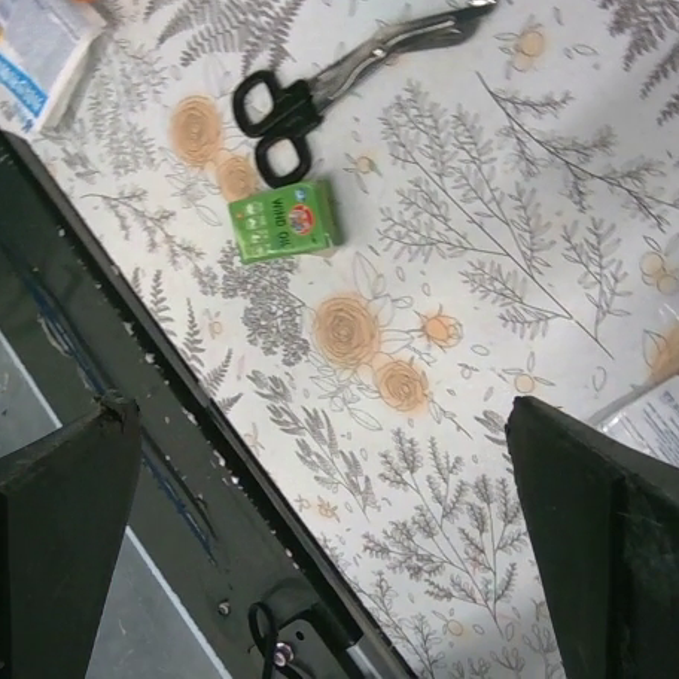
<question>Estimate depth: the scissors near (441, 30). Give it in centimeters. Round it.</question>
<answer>29 centimeters</answer>
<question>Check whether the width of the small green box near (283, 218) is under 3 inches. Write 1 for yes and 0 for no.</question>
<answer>1</answer>
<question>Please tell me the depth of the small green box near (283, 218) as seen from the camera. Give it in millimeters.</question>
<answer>334 millimeters</answer>
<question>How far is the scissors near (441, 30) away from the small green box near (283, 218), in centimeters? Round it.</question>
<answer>12 centimeters</answer>
